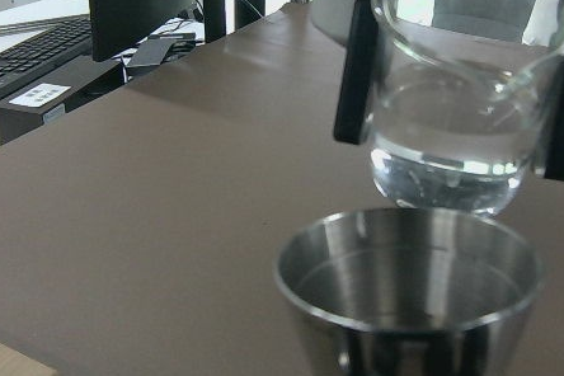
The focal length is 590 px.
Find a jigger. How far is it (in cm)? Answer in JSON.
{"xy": [410, 300], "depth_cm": 11.6}
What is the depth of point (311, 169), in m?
0.709
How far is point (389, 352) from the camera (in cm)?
8.5
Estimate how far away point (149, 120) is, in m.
0.787
